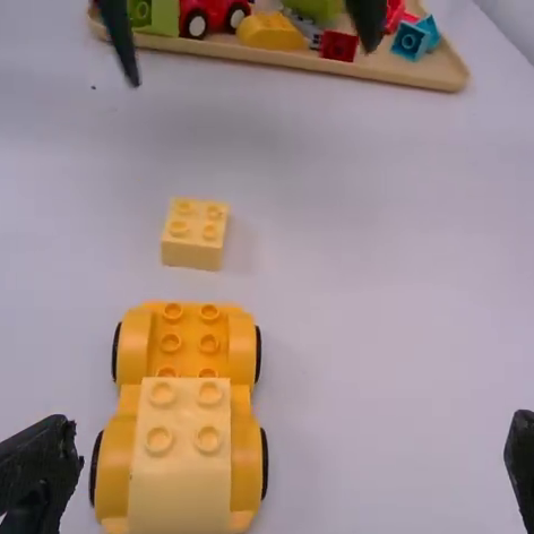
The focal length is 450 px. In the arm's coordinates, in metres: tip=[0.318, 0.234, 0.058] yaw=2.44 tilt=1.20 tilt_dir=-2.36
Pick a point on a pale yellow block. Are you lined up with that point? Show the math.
Pale yellow block: pixel (180, 465)
Going straight down, the gripper lands at: (248, 527)
Error right in the picture: about -0.026 m
Error up in the picture: about 0.014 m
Picture right, in the arm's axes = (cos(yaw), sin(yaw)) = (cos(2.44), sin(2.44)) = (-0.764, 0.645)
Picture up, in the arm's axes = (-sin(yaw), cos(yaw)) = (-0.645, -0.764)
Move = error right * picture right + error up * picture up = -0.026 * (-0.764, 0.645) + 0.014 * (-0.645, -0.764) = (0.011, -0.027) m
Target = tip + move = (0.318, 0.234) + (0.011, -0.027) = (0.329, 0.207) m
Length of the move = sqrt(0.011^2 + (-0.027)^2) = 0.029 m
Lined up (within 0.02 m)? 0.029 >= 0.02, so no
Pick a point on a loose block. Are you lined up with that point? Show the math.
Loose block: pixel (195, 233)
Going straight down, the gripper lands at: (248, 527)
Error right in the picture: about -0.037 m
Error up in the picture: about 0.137 m
Picture right, in the arm's axes = (cos(yaw), sin(yaw)) = (cos(2.44), sin(2.44)) = (-0.764, 0.645)
Picture up, in the arm's axes = (-sin(yaw), cos(yaw)) = (-0.645, -0.764)
Move = error right * picture right + error up * picture up = -0.037 * (-0.764, 0.645) + 0.137 * (-0.645, -0.764) = (-0.060, -0.129) m
Target = tip + move = (0.318, 0.234) + (-0.060, -0.129) = (0.258, 0.105) m
Length of the move = sqrt((-0.060)^2 + (-0.129)^2) = 0.142 m
Lined up (within 0.02 m)? 0.142 >= 0.02, so no
